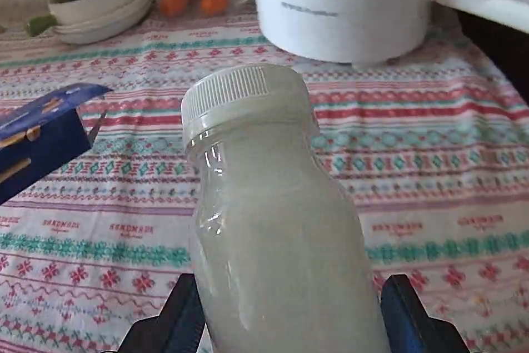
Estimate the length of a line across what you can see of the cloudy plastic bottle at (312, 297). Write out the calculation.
Real size ~ 3.9 cm
Endpoints: (207, 323), (371, 283)
Size in the image = sqrt((371 - 207)**2 + (323 - 283)**2) = 169 px
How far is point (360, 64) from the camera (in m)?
0.472
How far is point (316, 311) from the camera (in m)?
0.086
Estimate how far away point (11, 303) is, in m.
0.270
